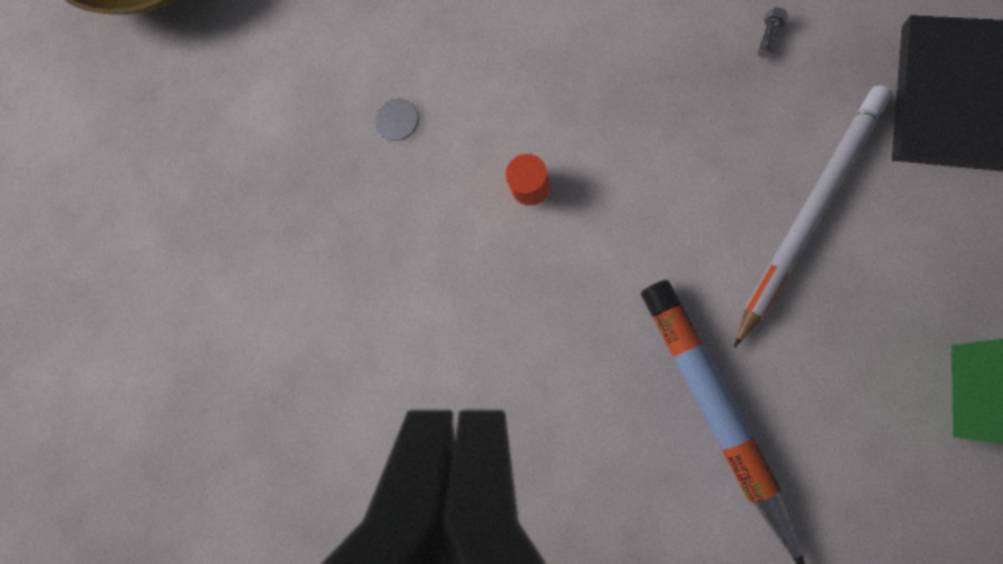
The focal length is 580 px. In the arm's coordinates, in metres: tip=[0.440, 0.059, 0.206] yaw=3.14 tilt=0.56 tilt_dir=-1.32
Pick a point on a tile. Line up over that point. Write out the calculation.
Tile: pixel (950, 93)
Going straight down, the gripper lands at: (540, 414)
Error right in the image ≈ 0.194 m
Error up in the image ≈ 0.146 m
Image right, in the arm's axes = (cos(yaw), sin(yaw)) = (cos(3.14), sin(3.14)) = (-1.000, 0.002)
Image up, in the arm's axes = (-sin(yaw), cos(yaw)) = (-0.002, -1.000)
Move = error right × image right + error up × image up = 0.194 × (-1.000, 0.002) + 0.146 × (-0.002, -1.000) = (-0.194, -0.146) m
Target = tip + move = (0.440, 0.059) + (-0.194, -0.146) = (0.246, -0.087) m
Distance to move = √((-0.194)² + (-0.146)²) = 0.243 m
Lined up to begin with (within 0.02 m)? 0.243 ≥ 0.02, so no
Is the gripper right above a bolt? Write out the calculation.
Bolt: pixel (773, 25)
Going straight down, the gripper lands at: (540, 414)
Error right in the image ≈ 0.121 m
Error up in the image ≈ 0.190 m
Image right, in the arm's axes = (cos(yaw), sin(yaw)) = (cos(3.14), sin(3.14)) = (-1.000, 0.002)
Image up, in the arm's axes = (-sin(yaw), cos(yaw)) = (-0.002, -1.000)
Move = error right × image right + error up × image up = 0.121 × (-1.000, 0.002) + 0.190 × (-0.002, -1.000) = (-0.121, -0.190) m
Target = tip + move = (0.440, 0.059) + (-0.121, -0.190) = (0.319, -0.131) m
Distance to move = √((-0.121)² + (-0.190)²) = 0.225 m
Lined up (within 0.02 m)? 0.225 ≥ 0.02, so no
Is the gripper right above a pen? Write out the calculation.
Pen: pixel (814, 210)
Going straight down, the gripper lands at: (540, 414)
Error right in the image ≈ 0.130 m
Error up in the image ≈ 0.092 m
Image right, in the arm's axes = (cos(yaw), sin(yaw)) = (cos(3.14), sin(3.14)) = (-1.000, 0.002)
Image up, in the arm's axes = (-sin(yaw), cos(yaw)) = (-0.002, -1.000)
Move = error right × image right + error up × image up = 0.130 × (-1.000, 0.002) + 0.092 × (-0.002, -1.000) = (-0.130, -0.092) m
Target = tip + move = (0.440, 0.059) + (-0.130, -0.092) = (0.310, -0.033) m
Distance to move = √((-0.130)² + (-0.092)²) = 0.159 m
Lined up (within 0.02 m)? 0.159 ≥ 0.02, so no
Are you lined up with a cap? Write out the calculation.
Cap: pixel (528, 179)
Going straight down, the gripper lands at: (540, 414)
Error right in the image ≈ -0.002 m
Error up in the image ≈ 0.112 m
Image right, in the arm's axes = (cos(yaw), sin(yaw)) = (cos(3.14), sin(3.14)) = (-1.000, 0.002)
Image up, in the arm's axes = (-sin(yaw), cos(yaw)) = (-0.002, -1.000)
Move = error right × image right + error up × image up = -0.002 × (-1.000, 0.002) + 0.112 × (-0.002, -1.000) = (0.002, -0.112) m
Target = tip + move = (0.440, 0.059) + (0.002, -0.112) = (0.442, -0.053) m
Distance to move = √(0.002² + (-0.112)²) = 0.112 m
Lined up (within 0.02 m)? 0.112 ≥ 0.02, so no
